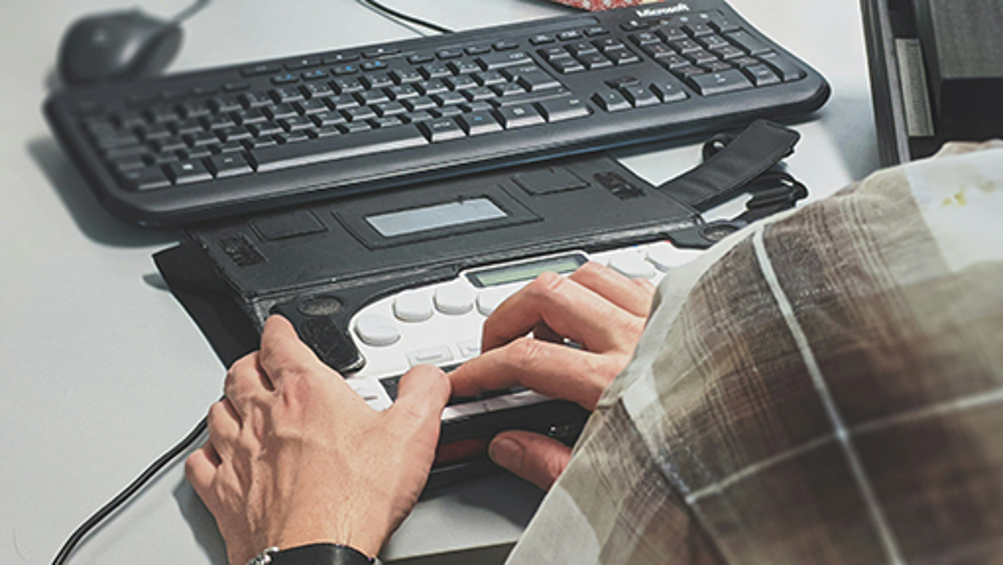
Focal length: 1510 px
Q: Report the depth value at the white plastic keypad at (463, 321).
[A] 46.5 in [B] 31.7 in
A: [B] 31.7 in
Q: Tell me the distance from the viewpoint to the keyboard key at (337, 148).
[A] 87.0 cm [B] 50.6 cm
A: [A] 87.0 cm
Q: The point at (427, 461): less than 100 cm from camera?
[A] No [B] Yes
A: [B] Yes
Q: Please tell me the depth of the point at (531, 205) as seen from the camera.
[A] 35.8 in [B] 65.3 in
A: [A] 35.8 in
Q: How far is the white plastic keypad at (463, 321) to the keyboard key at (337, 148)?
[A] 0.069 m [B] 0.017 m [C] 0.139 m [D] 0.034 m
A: [C] 0.139 m
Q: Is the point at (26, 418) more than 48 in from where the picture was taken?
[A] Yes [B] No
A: [B] No
